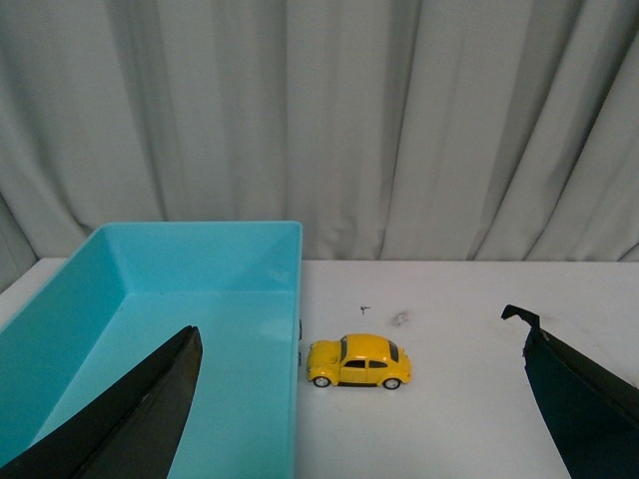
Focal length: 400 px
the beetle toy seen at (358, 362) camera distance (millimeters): 382
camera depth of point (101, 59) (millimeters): 410
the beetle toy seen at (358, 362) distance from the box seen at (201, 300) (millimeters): 228
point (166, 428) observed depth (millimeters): 82
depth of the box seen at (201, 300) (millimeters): 504
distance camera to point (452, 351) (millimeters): 443
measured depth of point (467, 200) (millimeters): 521
